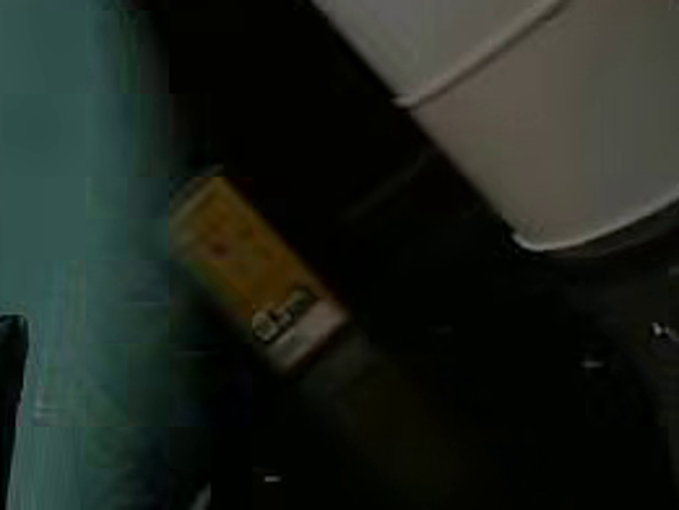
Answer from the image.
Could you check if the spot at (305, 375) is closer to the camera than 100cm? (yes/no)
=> Yes.
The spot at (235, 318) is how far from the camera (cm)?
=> Approximately 73.7cm.
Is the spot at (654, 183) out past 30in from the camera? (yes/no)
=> No.
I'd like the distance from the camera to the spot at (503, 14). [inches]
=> Approximately 17.4in.
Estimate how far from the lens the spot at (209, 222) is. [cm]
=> Approximately 73.0cm.
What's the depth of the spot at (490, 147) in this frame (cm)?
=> Approximately 47.7cm.
